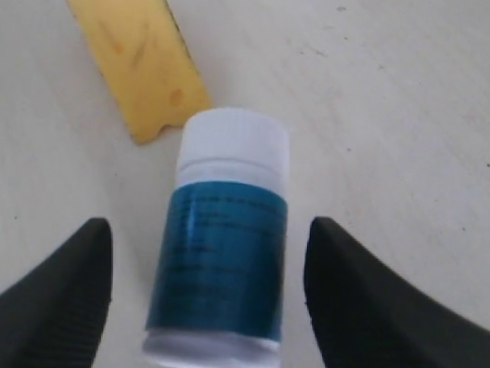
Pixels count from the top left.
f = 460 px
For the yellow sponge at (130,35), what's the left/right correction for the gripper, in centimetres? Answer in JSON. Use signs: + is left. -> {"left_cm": 2.9}
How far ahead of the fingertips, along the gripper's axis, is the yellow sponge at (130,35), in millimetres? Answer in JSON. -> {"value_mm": 70}
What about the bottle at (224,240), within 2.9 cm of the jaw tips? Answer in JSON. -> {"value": true}
